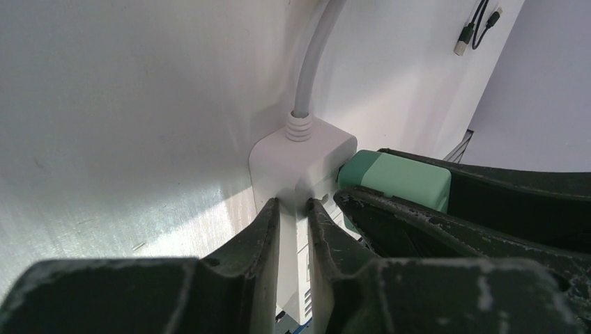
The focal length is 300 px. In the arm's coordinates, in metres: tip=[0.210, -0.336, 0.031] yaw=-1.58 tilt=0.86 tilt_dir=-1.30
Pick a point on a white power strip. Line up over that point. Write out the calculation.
White power strip: pixel (294, 166)
Where the gripper would land: (261, 183)
Offset right in the picture ≈ -0.001 m
Offset up in the picture ≈ 0.025 m
Picture right, in the arm's axes = (cos(yaw), sin(yaw)) = (cos(-1.58), sin(-1.58)) = (-0.009, -1.000)
Picture up, in the arm's axes = (-sin(yaw), cos(yaw)) = (1.000, -0.009)
Move = offset right × picture right + offset up × picture up = -0.001 × (-0.009, -1.000) + 0.025 × (1.000, -0.009) = (0.025, 0.001) m
Goal = tip + move = (0.210, -0.336) + (0.025, 0.001) = (0.235, -0.335) m
Length of the move = √(0.025² + 0.001²) = 0.025 m
Lined up before moving (within 0.02 m)? 0.025 ≥ 0.02, so no
